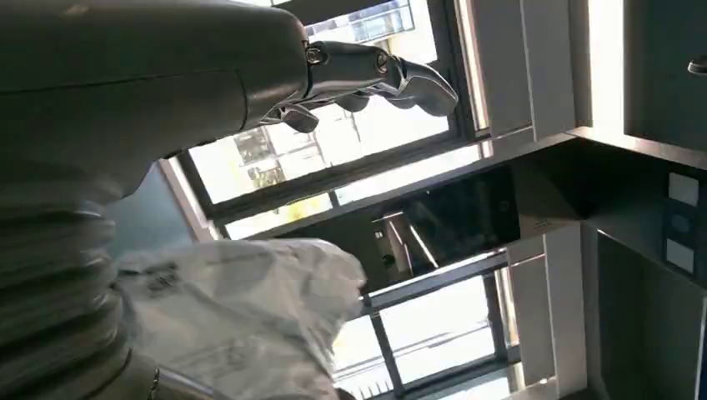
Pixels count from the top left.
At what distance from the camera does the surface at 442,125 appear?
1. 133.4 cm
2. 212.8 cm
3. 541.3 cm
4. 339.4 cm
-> 2
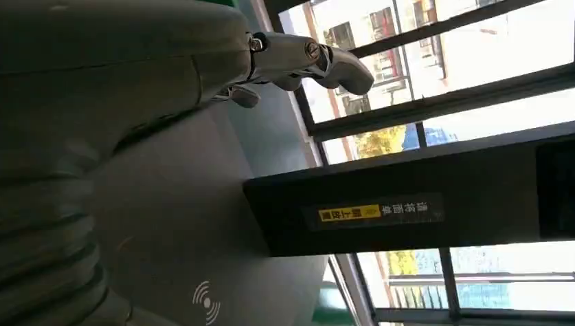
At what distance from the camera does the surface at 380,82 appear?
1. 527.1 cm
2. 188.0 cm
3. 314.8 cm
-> 2
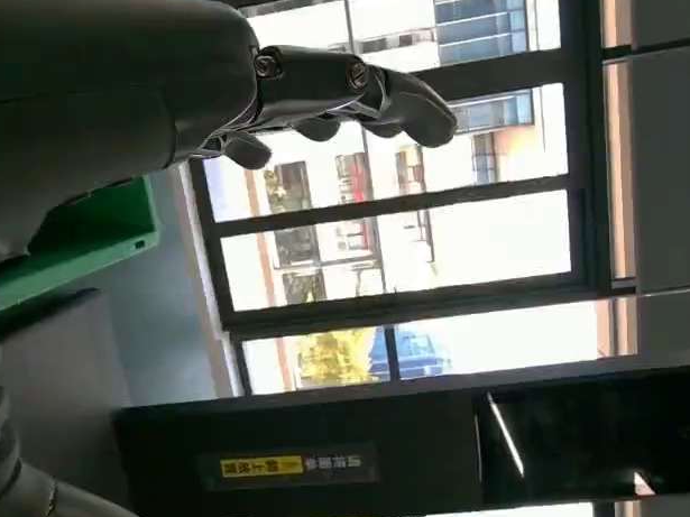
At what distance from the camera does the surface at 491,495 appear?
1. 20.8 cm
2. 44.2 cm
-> 2
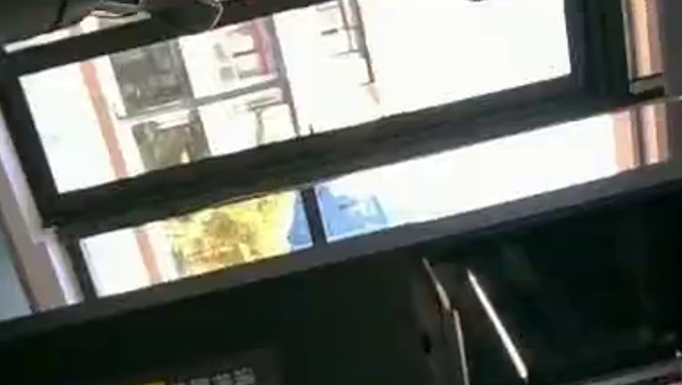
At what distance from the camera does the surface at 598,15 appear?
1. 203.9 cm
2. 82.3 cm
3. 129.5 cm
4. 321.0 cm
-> 1
